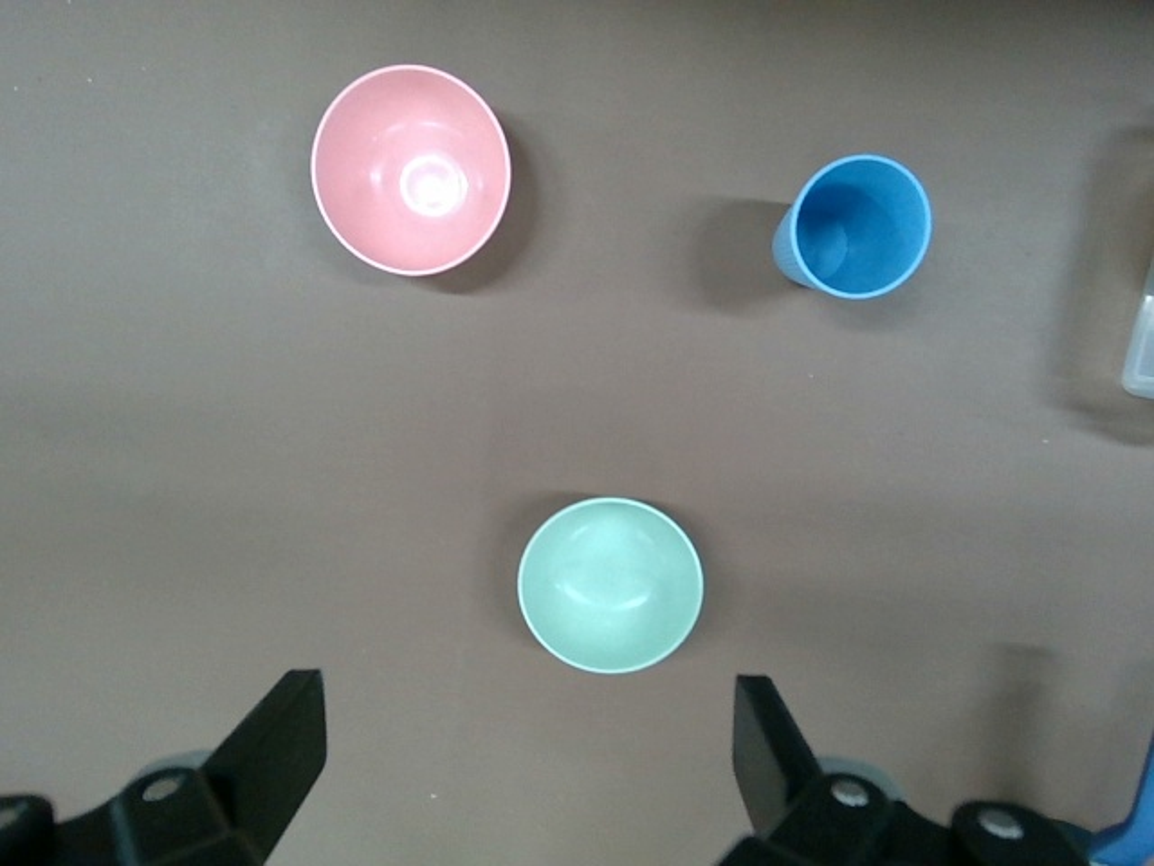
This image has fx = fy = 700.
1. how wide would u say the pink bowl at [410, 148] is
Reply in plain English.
The pink bowl at [410, 148] is approximately 135 millimetres in width.
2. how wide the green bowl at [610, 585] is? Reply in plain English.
From the image, the width of the green bowl at [610, 585] is estimated at 138 millimetres.
